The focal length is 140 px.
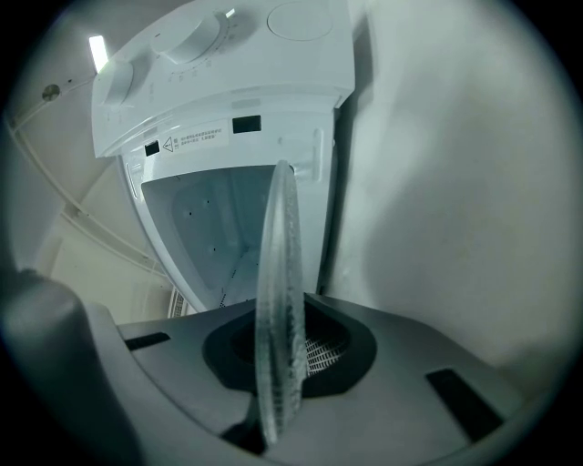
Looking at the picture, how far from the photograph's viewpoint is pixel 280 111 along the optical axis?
0.079 meters

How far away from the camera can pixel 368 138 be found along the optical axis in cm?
7.5

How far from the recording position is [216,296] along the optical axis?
26.0cm

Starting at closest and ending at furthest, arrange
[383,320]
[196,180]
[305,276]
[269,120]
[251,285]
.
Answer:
[383,320] < [269,120] < [305,276] < [196,180] < [251,285]

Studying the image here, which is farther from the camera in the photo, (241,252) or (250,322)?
(241,252)

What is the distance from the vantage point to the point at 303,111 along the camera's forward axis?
0.262 feet

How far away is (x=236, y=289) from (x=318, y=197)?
1.009 ft

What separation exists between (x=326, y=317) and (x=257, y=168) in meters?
0.343

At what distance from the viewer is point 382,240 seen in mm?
74

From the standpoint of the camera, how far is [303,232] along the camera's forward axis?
5.14 inches

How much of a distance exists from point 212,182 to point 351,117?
298 mm

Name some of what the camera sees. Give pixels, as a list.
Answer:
- control panel (214, 55)
- plate (279, 309)

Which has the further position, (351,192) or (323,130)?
(351,192)

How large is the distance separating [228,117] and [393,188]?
11.9cm

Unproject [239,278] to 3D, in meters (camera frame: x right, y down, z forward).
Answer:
(-0.145, 0.131, 0.339)

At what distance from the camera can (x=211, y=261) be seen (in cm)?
28.0

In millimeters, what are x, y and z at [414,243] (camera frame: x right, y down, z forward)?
(55, 6, 51)

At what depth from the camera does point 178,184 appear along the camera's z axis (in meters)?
0.165
